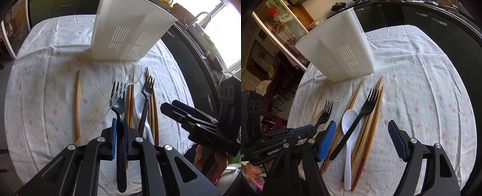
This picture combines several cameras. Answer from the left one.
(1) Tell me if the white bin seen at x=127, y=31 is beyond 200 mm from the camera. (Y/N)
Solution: N
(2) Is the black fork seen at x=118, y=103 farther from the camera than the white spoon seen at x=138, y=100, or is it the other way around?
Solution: white spoon
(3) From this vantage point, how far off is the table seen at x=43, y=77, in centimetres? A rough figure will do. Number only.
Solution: 14
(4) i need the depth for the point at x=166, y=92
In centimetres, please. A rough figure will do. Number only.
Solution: 25
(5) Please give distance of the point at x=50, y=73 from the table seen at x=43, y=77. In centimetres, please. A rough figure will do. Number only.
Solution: 2
